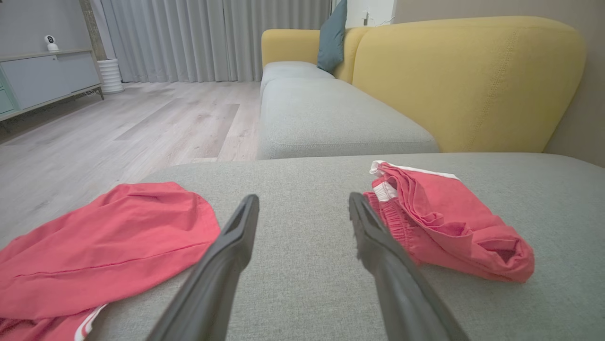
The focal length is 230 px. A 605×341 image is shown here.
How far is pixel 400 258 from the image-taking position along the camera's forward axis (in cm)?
7.0

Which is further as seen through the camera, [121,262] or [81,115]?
[81,115]

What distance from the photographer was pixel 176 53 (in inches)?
127.41

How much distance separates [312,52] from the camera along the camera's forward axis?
258.3 cm

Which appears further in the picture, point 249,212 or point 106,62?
point 106,62

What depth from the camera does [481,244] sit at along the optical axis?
0.21 meters

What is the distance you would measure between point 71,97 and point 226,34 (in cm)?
203.6

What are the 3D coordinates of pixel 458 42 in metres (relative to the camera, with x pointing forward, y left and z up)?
(0.690, -0.481, 0.426)

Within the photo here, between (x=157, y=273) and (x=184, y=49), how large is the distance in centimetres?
388.8

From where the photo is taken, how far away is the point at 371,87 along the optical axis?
50.74 inches

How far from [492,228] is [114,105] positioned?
3.01 m

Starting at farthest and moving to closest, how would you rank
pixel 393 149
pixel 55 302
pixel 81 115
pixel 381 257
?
pixel 81 115, pixel 393 149, pixel 55 302, pixel 381 257

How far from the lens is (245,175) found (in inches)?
16.69

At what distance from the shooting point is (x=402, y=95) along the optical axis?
3.186ft

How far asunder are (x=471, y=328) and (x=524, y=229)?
0.606ft

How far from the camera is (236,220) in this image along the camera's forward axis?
89 mm

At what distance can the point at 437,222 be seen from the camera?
0.675ft

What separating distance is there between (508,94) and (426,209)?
60.5 centimetres

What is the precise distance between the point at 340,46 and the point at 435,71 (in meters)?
1.12

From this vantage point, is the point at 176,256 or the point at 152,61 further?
the point at 152,61

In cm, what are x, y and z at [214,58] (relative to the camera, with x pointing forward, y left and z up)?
(334.6, 129.5, 179.9)

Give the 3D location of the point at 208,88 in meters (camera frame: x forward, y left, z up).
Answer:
(3.060, 1.255, 1.239)

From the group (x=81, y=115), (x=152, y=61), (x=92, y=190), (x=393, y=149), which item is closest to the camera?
(x=393, y=149)
